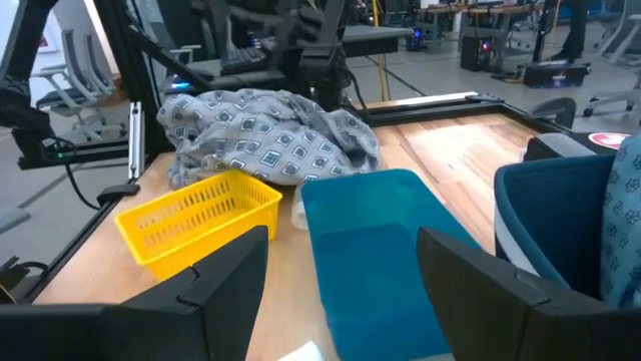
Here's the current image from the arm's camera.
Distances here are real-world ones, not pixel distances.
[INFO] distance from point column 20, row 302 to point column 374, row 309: 34.8 centimetres.
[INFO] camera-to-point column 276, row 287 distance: 32.0 centimetres.
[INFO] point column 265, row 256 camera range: 9.9 centimetres.
